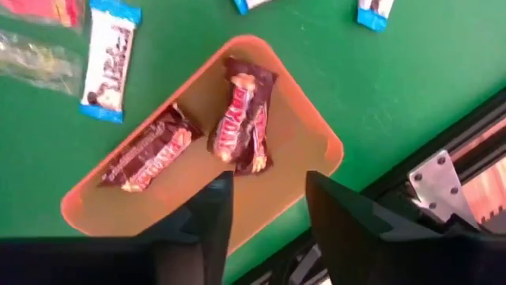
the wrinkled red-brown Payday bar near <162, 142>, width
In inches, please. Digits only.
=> 1.2
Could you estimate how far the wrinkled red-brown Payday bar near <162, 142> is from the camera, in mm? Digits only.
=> 210
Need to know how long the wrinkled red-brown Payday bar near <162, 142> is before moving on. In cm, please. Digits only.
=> 7.8
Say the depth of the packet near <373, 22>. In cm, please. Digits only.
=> 22.7
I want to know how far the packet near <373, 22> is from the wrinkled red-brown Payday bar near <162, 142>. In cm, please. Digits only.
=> 21.0
